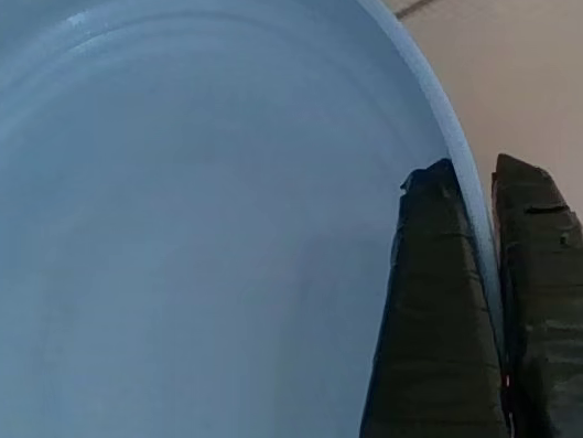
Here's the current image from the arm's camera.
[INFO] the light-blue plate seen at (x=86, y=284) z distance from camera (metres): 0.21
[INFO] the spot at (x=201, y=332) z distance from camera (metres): 0.19
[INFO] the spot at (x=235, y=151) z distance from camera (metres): 0.19
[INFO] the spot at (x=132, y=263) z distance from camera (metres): 0.21
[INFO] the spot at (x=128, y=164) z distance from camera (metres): 0.21
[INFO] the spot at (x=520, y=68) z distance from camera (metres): 0.32
